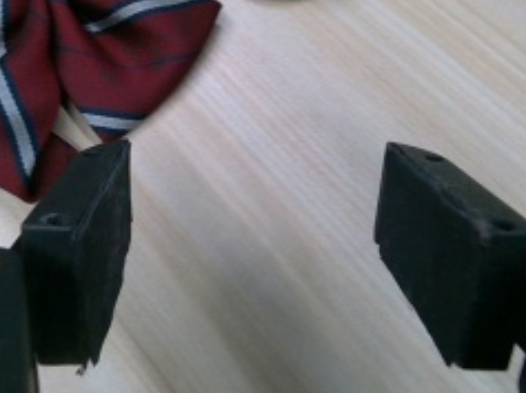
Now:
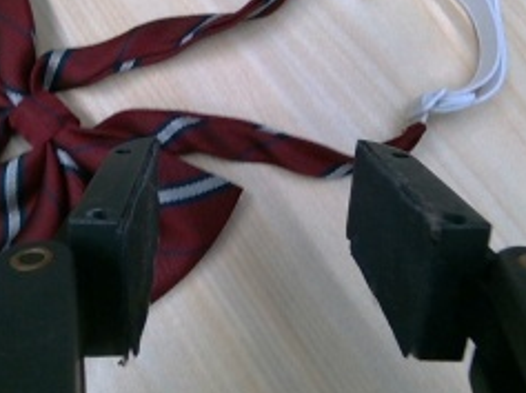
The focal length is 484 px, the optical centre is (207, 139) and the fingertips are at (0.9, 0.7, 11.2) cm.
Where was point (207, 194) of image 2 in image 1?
[187, 3]
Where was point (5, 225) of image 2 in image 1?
out of view
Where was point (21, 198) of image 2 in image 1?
[6, 33]
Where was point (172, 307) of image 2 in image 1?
[167, 124]
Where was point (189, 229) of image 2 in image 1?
[174, 36]
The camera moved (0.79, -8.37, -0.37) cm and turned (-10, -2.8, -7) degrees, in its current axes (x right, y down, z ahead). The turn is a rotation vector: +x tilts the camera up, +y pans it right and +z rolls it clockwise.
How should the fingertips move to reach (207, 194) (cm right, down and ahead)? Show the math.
Match in image 1: (187, 3)
Lens distortion: small
Without the rotation = (187, 3) rotated by (10, 2.8, 7) degrees = (233, -94)
Disparity in y = -94 - 194 = -288 px
Pixels from centre = -94 - 139 = -233 px
Depth = (focal length * move down - pixels from centre * move ahead) / disparity = (484 * (-8.37) - (-233) * (-0.37)) / (-288) = (-4051.08 - 86.21) / (-288) = -4137.29 / (-288) = 14.4 cm
Right of the camera = (x - centre x) * depth / focal length = (207 - 207) * 14.4 / 484 = 0.0 cm
Down from the camera = (y - centre y) * depth / focal length = (194 - 139) * 14.4 / 484 = 1.6 cm
Offset = (right, down, depth) - fingertips = (0.0, 1.6, 14.4) - (0.9, 0.7, 11.2) = (-0.9, 0.9, 3.2) cm
Would closing now pinch that exact spot? no
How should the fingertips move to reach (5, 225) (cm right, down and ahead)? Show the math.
Match in image 1: out of view, so can't triangulate
Depth ~ 14.4 cm
Right of the camera = (x - centre x) * depth / focal length = (5 - 207) * 14.4 / 484 = -6.0 cm
Down from the camera = (y - centre y) * depth / focal length = (225 - 139) * 14.4 / 484 = 2.6 cm
Offset = (right, down, depth) - fingertips = (-6.0, 2.6, 14.4) - (0.9, 0.7, 11.2) = (-6.9, 1.9, 3.2) cm
Would closing now pinch that exact spot? no
